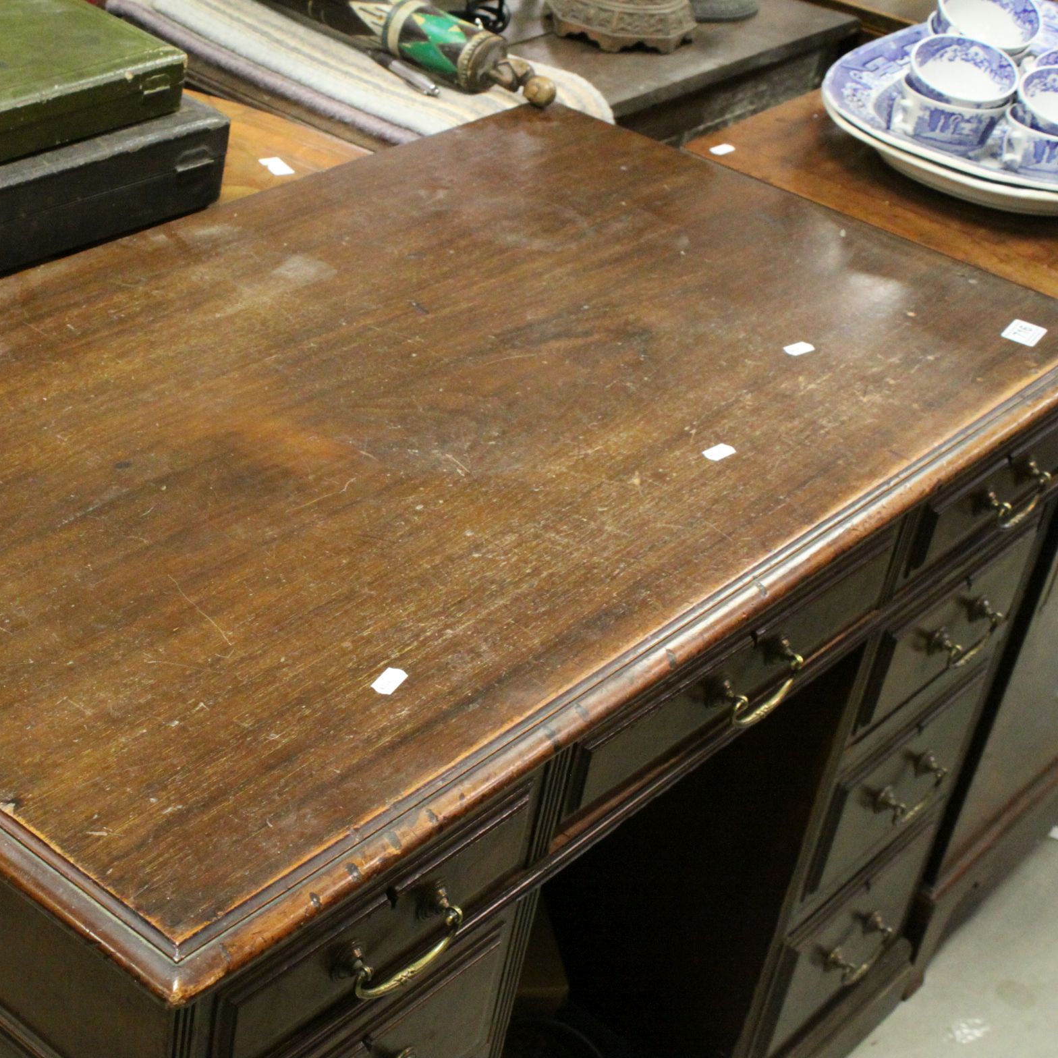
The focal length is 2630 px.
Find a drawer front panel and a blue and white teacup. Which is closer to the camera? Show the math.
Drawer front panel: at (741, 676), depth: about 180.4 cm
Blue and white teacup: at (963, 71), depth: about 237.3 cm
Depths: 180.4 < 237.3
Closer: drawer front panel
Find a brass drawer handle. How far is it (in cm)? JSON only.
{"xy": [415, 965], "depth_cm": 160.4}
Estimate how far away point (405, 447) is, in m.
1.778
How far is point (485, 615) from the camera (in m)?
1.634
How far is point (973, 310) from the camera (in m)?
2.014
